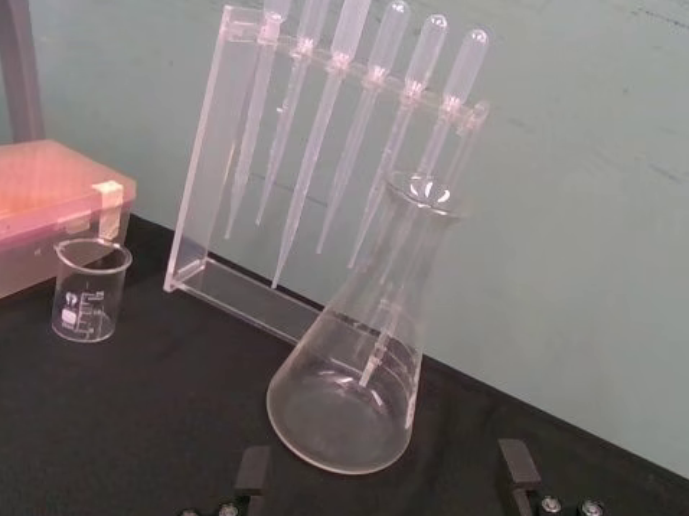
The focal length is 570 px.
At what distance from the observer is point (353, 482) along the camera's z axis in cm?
29.6

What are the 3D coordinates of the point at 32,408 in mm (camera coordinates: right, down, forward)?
(-151, 73, 274)

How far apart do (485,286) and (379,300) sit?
0.388 m

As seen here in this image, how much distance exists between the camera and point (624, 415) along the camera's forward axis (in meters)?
0.635

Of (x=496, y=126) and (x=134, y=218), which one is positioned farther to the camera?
(x=496, y=126)

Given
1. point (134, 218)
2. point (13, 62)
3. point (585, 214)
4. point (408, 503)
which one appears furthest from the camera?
point (585, 214)

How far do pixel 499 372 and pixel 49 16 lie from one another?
2.407 ft

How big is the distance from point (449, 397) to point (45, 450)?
0.244 meters

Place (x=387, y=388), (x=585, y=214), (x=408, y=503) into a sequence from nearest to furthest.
(x=408, y=503), (x=387, y=388), (x=585, y=214)

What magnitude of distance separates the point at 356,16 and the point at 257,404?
0.227 metres

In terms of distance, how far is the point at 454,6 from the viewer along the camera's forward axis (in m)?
0.573

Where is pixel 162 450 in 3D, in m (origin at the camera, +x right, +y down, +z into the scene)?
(-0.089, 0.094, 0.276)

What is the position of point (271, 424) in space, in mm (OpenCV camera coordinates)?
(-40, 92, 313)

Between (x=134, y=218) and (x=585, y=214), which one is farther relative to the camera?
(x=585, y=214)

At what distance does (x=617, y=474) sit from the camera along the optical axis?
36.8 cm

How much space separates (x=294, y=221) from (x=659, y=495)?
0.983ft

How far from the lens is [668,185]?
1.806 feet

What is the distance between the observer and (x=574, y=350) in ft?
2.077

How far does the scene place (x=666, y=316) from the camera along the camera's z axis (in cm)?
58.7

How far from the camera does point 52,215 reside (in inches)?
13.35

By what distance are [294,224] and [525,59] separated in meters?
0.331

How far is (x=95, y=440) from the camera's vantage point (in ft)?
0.883
